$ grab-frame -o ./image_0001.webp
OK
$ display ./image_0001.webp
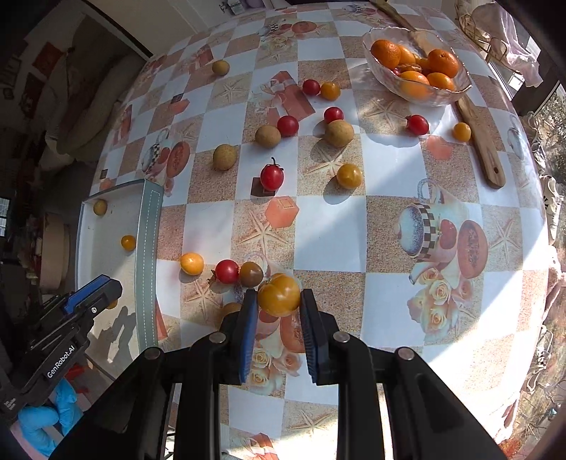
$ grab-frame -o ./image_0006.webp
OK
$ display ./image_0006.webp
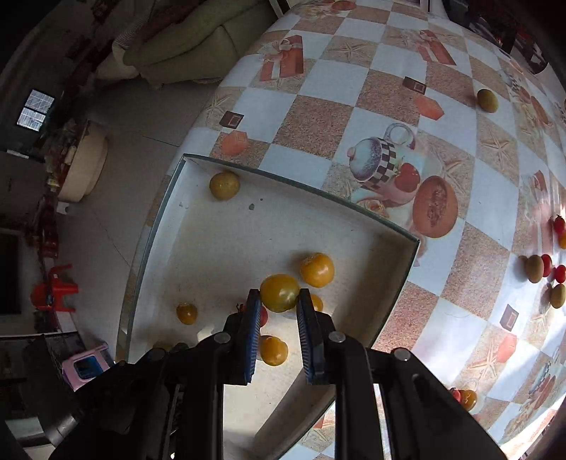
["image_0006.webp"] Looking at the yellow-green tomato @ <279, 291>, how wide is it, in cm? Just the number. 2.0
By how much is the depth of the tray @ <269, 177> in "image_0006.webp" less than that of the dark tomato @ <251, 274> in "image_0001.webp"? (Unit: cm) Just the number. 2.5
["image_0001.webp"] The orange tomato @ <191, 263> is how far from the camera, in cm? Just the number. 19.9
